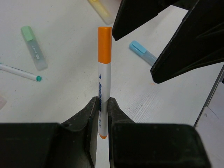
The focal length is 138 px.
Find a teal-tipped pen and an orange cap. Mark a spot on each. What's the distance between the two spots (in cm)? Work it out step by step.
Teal-tipped pen: pixel (19, 71), depth ≈ 30.6 cm
Orange cap: pixel (105, 45), depth ≈ 11.7 cm
Offset in the image plane ≈ 19.9 cm
Depth offset = 30.6 − 11.7 = 18.9 cm
Total distance = √(offset in the image plane² + depth offset²) = √(19.9² + 18.9²) = 27.4 cm
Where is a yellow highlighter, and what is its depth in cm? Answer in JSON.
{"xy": [99, 9], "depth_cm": 37.7}
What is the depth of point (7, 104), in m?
0.291
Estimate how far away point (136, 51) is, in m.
0.358
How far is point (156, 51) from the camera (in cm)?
37.7
